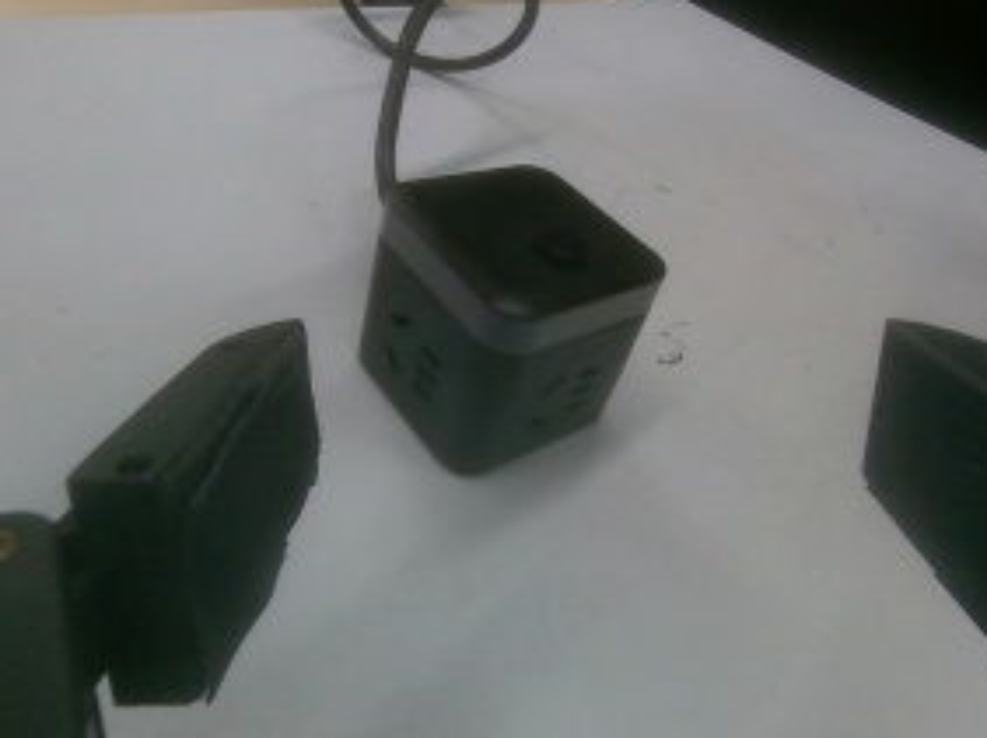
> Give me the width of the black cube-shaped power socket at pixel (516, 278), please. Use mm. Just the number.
74
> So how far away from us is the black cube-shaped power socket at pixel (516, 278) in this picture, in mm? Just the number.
178
